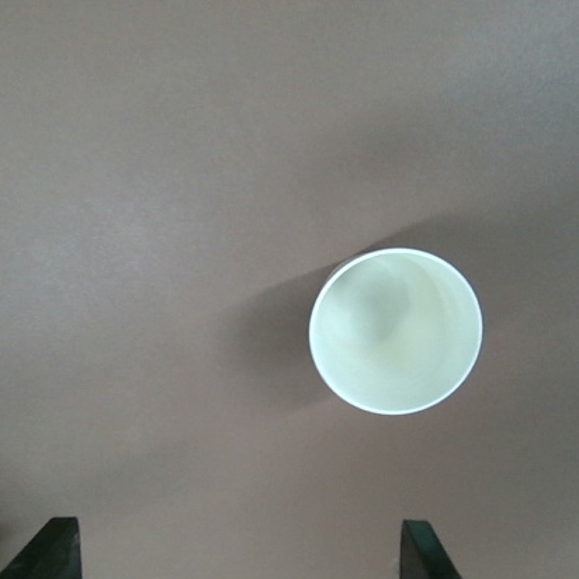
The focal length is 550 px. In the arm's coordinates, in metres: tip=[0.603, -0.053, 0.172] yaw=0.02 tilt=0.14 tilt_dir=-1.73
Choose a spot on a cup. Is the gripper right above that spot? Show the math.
Cup: at (397, 316)
Spot straight below the gripper: (264, 378)
Error right in the image ~ 0.081 m
Error up in the image ~ 0.037 m
Image right, in the arm's axes = (cos(yaw), sin(yaw)) = (cos(0.02), sin(0.02)) = (1.000, 0.020)
Image up, in the arm's axes = (-sin(yaw), cos(yaw)) = (-0.020, 1.000)
Move = error right * image right + error up * image up = 0.081 * (1.000, 0.020) + 0.037 * (-0.020, 1.000) = (0.080, 0.039) m
Target = tip + move = (0.603, -0.053) + (0.080, 0.039) = (0.683, -0.014) m
Length of the move = sqrt(0.080**2 + 0.039**2) = 0.089 m
Lined up (within 0.02 m)? 0.089 >= 0.02, so no
